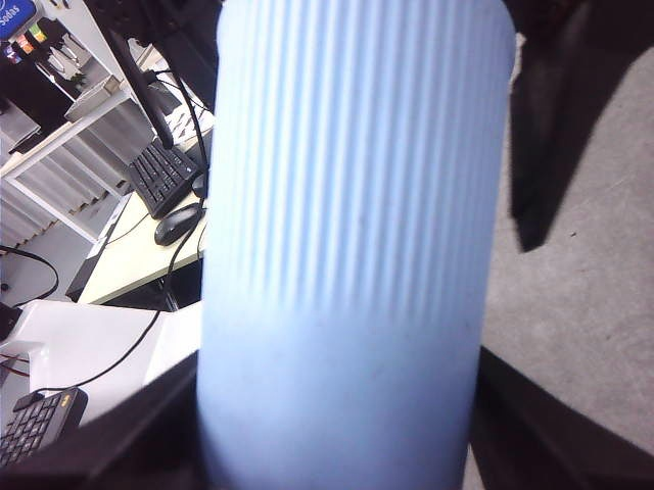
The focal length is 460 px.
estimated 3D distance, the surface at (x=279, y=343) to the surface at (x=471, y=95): 2 inches
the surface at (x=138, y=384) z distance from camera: 27 inches
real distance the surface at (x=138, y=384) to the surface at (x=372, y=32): 29 inches
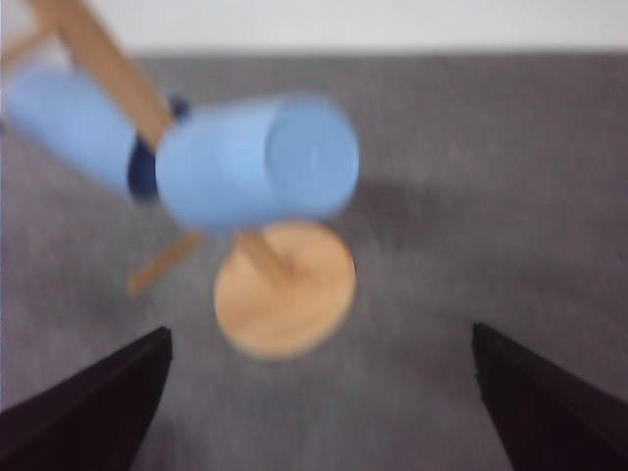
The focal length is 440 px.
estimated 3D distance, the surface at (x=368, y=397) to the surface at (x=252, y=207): 9 inches
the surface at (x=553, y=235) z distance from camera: 16 inches
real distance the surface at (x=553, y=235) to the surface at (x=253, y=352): 12 inches
